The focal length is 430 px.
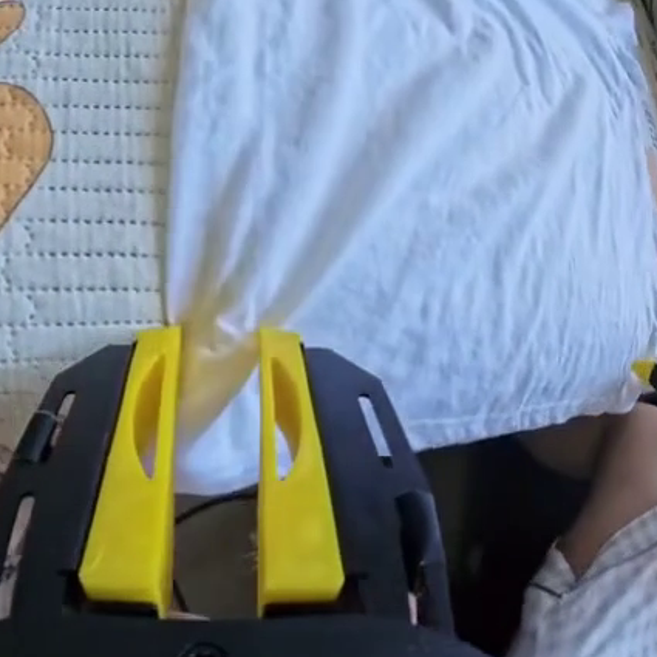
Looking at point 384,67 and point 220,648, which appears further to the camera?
point 384,67

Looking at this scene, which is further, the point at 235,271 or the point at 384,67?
the point at 384,67

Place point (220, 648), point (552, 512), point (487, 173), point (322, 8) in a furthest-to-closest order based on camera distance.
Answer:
1. point (552, 512)
2. point (487, 173)
3. point (322, 8)
4. point (220, 648)

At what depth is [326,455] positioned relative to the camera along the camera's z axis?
8.5 centimetres

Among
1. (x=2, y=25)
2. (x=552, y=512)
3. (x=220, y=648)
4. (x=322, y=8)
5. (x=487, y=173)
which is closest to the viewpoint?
(x=220, y=648)

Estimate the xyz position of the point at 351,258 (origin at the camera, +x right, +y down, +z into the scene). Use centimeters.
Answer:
(1.3, -3.6, 22.9)

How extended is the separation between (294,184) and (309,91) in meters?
0.059

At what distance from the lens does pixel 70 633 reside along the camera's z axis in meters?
0.042

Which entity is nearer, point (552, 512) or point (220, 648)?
point (220, 648)

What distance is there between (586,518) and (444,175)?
47.4cm

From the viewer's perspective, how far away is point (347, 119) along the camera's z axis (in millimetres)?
232

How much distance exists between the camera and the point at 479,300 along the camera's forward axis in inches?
11.39

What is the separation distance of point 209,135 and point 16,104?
93 millimetres

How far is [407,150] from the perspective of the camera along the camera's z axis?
252 millimetres

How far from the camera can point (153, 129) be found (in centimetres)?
17.8

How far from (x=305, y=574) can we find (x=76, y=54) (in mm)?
226

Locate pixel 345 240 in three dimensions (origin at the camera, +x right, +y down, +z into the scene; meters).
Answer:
(0.010, -0.046, 0.227)

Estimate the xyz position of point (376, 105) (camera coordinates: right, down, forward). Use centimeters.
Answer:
(3.4, -13.2, 24.6)

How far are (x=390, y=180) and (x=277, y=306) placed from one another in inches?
4.06

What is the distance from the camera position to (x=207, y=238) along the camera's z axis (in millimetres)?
190

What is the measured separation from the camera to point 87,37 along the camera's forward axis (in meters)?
0.160

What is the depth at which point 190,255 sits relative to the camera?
18.6cm

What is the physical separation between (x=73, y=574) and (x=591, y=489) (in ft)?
2.140
